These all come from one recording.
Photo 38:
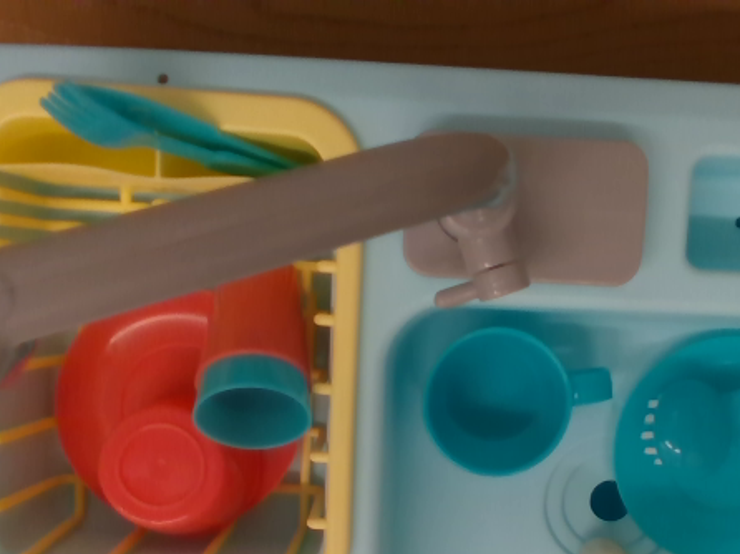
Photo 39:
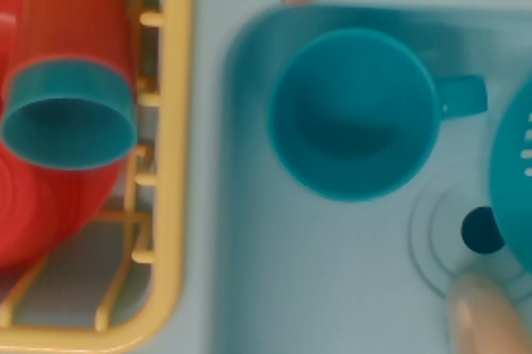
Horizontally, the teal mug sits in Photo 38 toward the right.
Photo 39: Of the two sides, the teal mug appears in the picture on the right.
